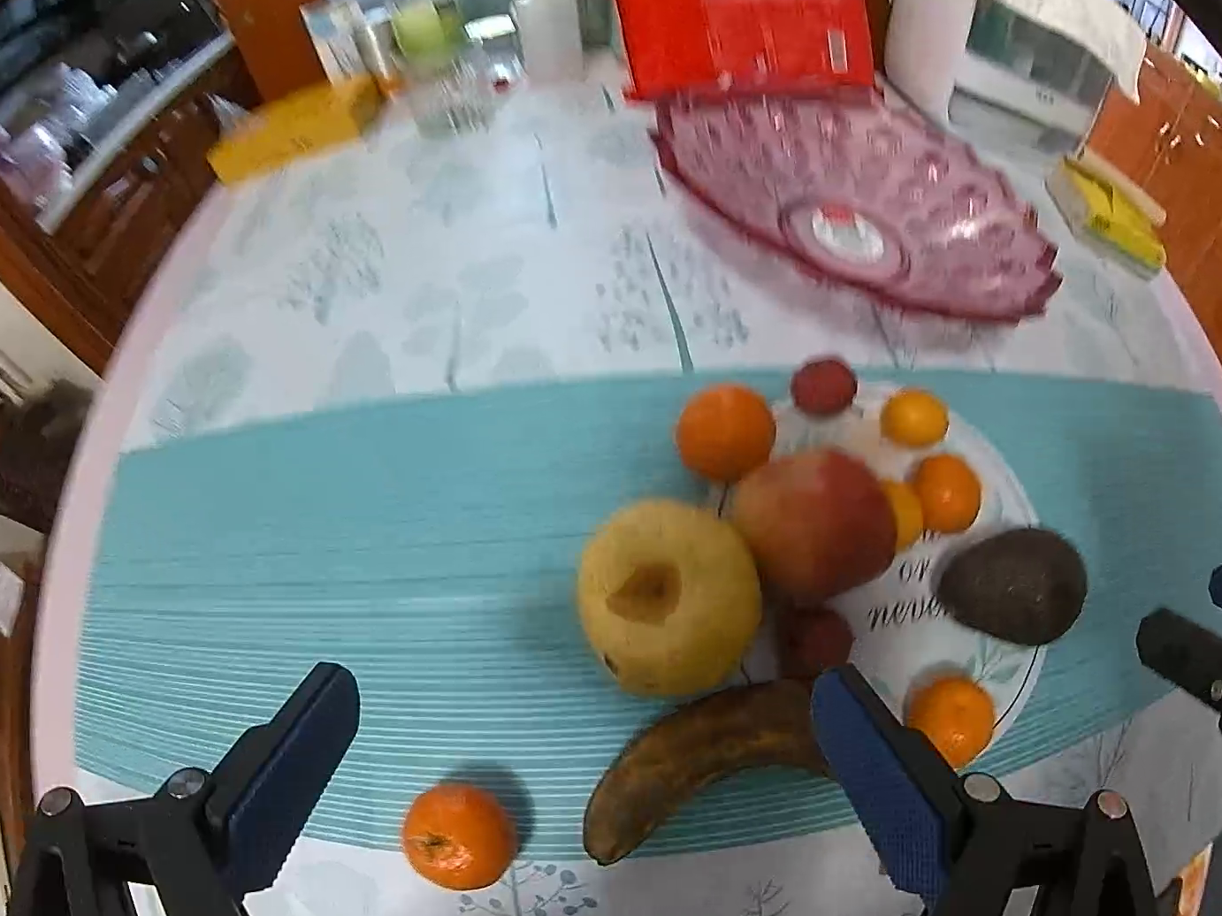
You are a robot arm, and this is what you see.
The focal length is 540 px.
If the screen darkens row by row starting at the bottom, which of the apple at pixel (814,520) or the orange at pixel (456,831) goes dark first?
the orange
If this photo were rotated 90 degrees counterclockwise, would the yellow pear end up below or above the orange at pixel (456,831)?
above
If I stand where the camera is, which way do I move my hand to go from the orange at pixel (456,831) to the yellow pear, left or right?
right
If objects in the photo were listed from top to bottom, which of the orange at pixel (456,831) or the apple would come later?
the orange
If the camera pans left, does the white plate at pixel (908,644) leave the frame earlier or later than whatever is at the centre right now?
earlier
